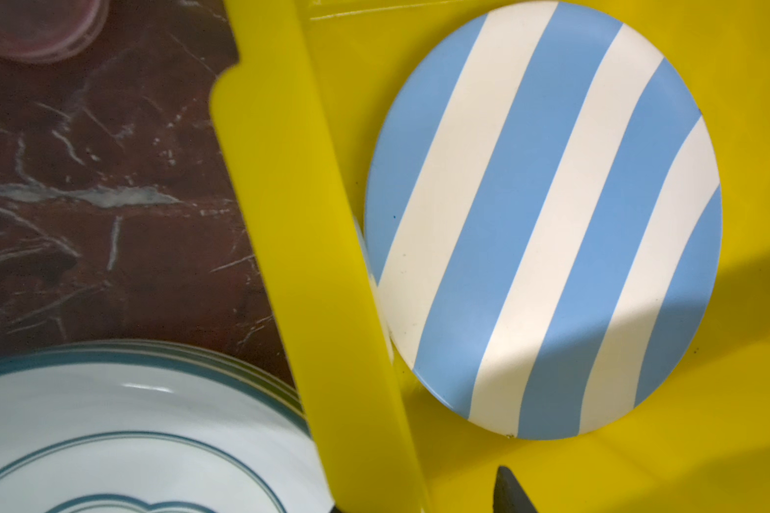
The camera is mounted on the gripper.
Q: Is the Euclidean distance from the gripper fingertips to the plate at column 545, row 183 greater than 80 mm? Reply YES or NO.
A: YES
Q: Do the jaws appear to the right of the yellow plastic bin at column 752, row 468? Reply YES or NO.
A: NO
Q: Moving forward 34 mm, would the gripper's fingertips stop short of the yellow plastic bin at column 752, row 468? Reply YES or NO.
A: NO
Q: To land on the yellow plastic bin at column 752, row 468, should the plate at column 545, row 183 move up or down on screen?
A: Down
